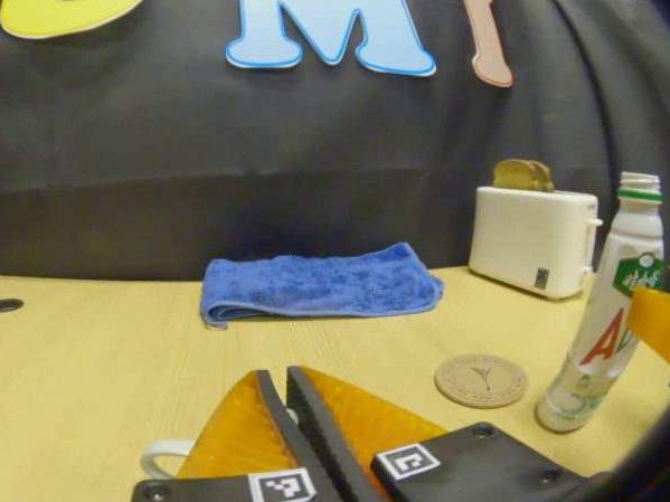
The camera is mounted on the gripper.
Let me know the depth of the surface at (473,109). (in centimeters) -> roughly 63.8 cm
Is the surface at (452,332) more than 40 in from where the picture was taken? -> no
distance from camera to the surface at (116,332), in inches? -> roughly 14.4 in
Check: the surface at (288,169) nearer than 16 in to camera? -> no
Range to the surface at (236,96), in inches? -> roughly 20.0 in
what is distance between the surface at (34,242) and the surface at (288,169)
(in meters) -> roughly 0.475 m
